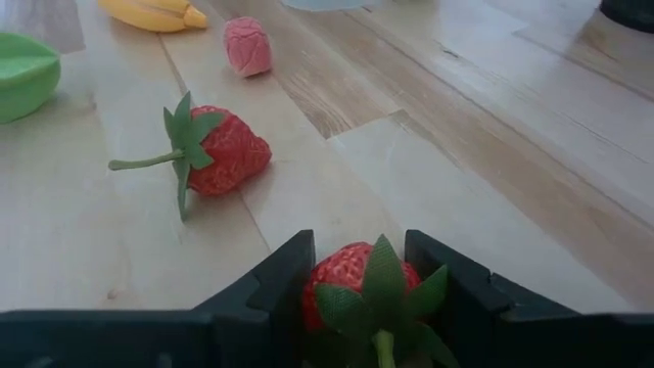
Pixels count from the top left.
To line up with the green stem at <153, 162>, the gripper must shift left.
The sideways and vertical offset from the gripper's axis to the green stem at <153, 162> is 6.9 cm left and 2.5 cm up.
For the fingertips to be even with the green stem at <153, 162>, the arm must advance 1.1 cm.
